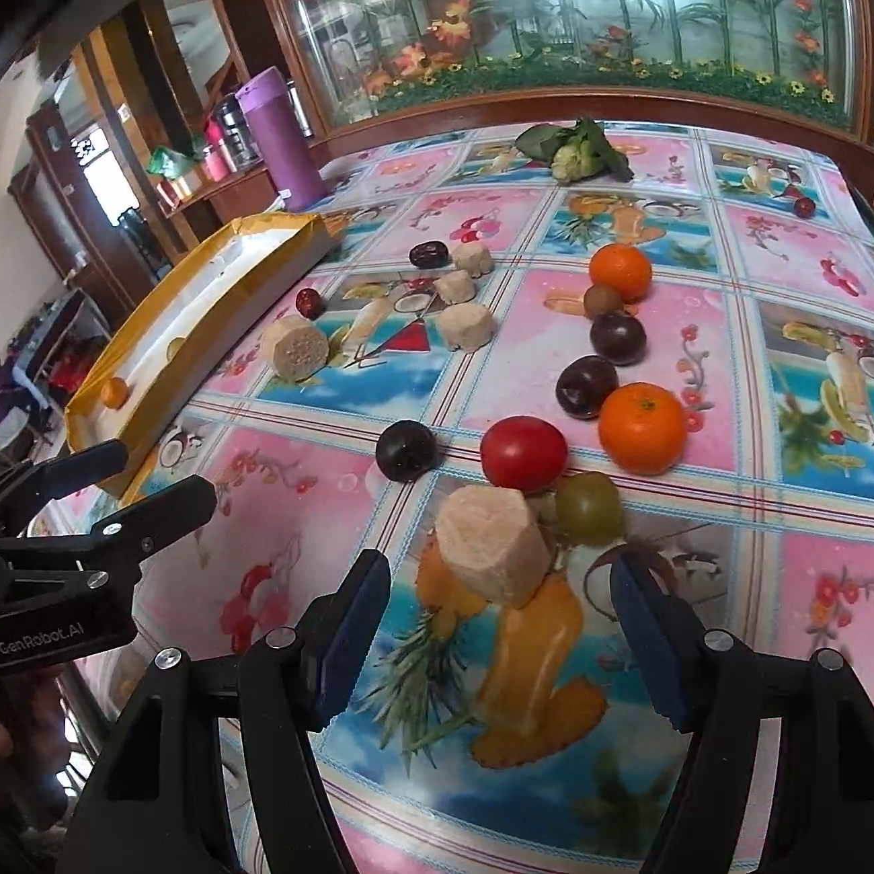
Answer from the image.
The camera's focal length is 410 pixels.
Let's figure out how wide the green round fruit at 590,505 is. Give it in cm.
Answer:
2.3
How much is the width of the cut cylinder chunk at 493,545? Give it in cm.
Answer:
3.0
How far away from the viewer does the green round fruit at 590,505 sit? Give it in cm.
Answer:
13.4
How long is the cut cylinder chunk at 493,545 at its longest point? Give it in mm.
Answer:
44
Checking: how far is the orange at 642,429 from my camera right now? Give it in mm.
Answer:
140
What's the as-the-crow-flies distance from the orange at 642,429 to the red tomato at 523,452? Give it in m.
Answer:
0.043
